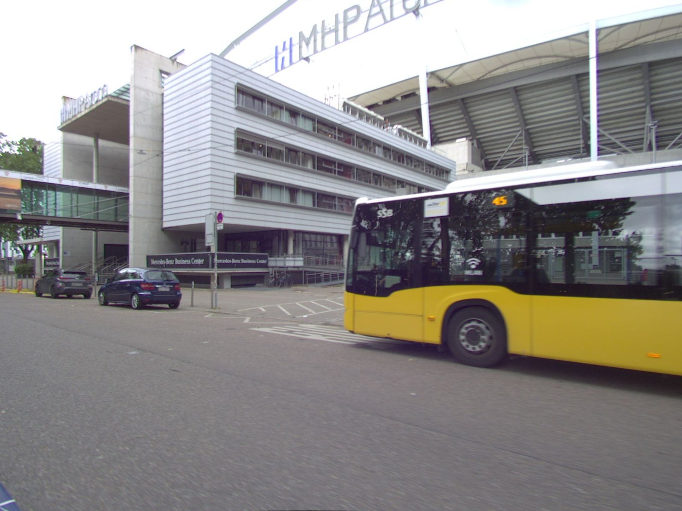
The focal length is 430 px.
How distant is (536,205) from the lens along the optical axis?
6504 millimetres

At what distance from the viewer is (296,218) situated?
3219 cm

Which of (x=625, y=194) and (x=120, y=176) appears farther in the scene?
(x=120, y=176)

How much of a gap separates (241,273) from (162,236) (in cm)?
844

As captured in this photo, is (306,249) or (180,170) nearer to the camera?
(180,170)

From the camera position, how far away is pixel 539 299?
6.31 metres

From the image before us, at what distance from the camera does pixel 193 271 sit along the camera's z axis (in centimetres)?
2681

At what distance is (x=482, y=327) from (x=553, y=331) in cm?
96

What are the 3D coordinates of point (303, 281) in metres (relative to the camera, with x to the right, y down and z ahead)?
(-2.75, 1.81, 30.23)

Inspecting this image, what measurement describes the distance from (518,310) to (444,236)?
1906mm

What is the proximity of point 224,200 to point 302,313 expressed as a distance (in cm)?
1439

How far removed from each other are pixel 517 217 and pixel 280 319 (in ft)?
26.5

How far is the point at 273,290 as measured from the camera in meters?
27.5

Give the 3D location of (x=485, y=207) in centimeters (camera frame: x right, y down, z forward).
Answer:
(226, -75, 693)

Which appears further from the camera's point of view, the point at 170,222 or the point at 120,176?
the point at 120,176

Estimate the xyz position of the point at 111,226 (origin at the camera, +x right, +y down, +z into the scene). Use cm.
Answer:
(-1971, -244, 3505)

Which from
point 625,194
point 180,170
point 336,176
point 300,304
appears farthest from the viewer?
point 336,176

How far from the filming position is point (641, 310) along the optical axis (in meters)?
5.57

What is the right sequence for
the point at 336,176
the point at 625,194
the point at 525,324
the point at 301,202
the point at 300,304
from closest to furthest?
the point at 625,194 → the point at 525,324 → the point at 300,304 → the point at 301,202 → the point at 336,176

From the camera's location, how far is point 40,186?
32970 mm

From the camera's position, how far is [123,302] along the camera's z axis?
15797 millimetres

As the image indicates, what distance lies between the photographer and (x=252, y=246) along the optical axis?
113ft

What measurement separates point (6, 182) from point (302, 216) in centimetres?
2116
